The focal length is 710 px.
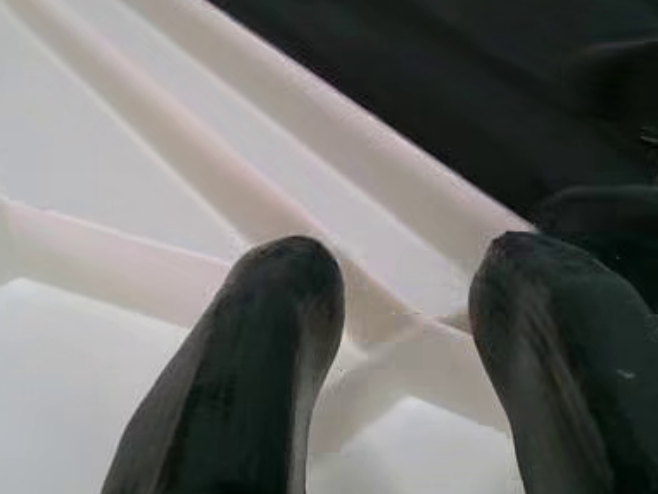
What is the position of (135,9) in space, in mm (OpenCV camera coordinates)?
(-78, -96, 285)

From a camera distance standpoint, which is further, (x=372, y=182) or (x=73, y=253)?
(x=372, y=182)

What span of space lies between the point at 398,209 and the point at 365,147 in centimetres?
2.3

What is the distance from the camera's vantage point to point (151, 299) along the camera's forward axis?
166 mm

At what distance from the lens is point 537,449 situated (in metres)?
0.074

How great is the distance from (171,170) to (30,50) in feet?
0.306

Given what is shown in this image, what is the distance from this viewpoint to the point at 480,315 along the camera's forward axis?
0.305 feet

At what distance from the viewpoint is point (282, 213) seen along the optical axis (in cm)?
19.7

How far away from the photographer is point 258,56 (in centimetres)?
24.2

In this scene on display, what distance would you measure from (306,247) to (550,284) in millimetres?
34

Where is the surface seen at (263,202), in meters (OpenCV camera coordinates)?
(-0.018, -0.012, 0.201)

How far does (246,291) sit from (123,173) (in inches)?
6.13

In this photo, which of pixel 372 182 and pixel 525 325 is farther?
pixel 372 182

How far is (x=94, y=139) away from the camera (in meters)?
0.234

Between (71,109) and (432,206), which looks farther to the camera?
(71,109)

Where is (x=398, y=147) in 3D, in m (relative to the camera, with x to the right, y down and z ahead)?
(0.020, -0.028, 0.199)

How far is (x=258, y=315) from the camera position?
75 mm

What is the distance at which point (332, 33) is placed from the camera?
1.095 ft

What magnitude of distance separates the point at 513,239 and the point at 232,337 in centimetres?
4.1

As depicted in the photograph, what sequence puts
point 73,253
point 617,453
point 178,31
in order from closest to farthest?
point 617,453 < point 73,253 < point 178,31

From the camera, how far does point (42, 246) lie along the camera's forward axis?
16.5 cm

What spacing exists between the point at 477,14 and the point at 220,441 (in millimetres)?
349

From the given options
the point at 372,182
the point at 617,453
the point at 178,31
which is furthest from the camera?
the point at 178,31
